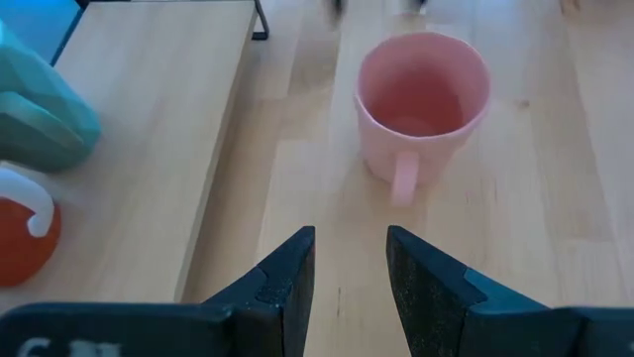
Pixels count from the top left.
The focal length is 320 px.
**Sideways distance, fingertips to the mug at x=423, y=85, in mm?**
73 millimetres right

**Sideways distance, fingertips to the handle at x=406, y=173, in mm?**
48 millimetres right

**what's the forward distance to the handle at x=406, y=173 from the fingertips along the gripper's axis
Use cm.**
11.0 centimetres

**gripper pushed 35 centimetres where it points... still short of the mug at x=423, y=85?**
No

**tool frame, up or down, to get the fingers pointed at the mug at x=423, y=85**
Up

